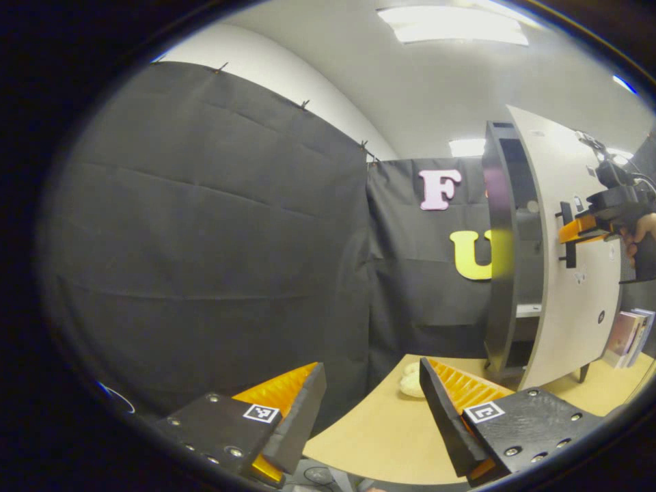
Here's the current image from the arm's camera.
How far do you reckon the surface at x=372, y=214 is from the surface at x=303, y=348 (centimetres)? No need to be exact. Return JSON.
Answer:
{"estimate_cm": 109}
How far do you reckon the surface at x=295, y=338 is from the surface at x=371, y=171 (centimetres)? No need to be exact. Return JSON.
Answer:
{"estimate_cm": 147}
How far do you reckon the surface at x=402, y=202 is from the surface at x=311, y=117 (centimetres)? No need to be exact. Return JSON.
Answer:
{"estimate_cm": 94}
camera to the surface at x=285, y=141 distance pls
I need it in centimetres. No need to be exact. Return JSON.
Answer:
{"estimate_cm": 98}
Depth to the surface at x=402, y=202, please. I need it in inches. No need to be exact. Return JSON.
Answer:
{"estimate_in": 60}
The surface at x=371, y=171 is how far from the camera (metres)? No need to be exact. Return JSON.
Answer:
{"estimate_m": 1.66}
